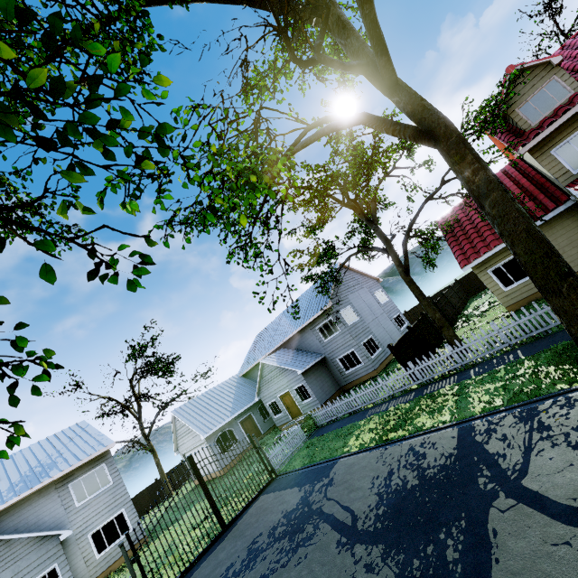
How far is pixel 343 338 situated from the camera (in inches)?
896

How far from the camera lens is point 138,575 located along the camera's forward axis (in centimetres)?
1355

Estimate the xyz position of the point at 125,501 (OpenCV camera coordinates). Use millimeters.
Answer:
(-10413, 13511, 18359)

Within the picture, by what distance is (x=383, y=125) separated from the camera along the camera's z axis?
31.5 ft

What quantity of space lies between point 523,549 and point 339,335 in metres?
18.5

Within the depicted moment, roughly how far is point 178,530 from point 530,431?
1825 cm

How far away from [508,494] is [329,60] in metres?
11.8

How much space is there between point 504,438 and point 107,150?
9507 mm

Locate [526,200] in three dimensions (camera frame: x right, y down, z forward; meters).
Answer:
(11.84, -4.40, 14.44)

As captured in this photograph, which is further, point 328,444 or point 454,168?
point 328,444

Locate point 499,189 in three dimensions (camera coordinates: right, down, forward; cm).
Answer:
(595, -282, 816)

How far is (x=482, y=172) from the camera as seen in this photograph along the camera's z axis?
326 inches

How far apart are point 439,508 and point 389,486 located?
83.2 inches

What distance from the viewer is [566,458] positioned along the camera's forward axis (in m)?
5.47

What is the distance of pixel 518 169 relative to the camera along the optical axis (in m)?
15.8

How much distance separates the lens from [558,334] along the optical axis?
10.0 metres

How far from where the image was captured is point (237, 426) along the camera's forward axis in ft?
83.6

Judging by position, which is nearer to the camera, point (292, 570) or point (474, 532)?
point (474, 532)

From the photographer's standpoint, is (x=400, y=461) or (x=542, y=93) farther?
(x=542, y=93)

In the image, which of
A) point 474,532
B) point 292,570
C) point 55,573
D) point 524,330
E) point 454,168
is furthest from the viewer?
point 55,573

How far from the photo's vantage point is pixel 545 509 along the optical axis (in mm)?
4820

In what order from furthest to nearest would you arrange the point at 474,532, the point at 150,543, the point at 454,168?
the point at 150,543
the point at 454,168
the point at 474,532

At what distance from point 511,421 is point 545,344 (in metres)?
4.15
